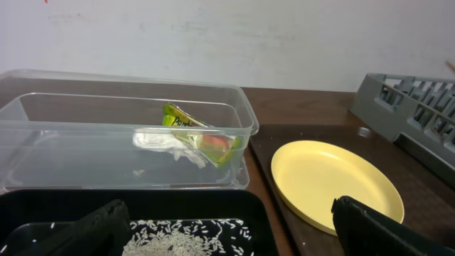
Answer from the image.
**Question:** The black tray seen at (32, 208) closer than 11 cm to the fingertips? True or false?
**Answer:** False

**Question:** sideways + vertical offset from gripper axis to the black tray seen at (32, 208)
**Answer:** Left: 20.0 cm, down: 10.4 cm

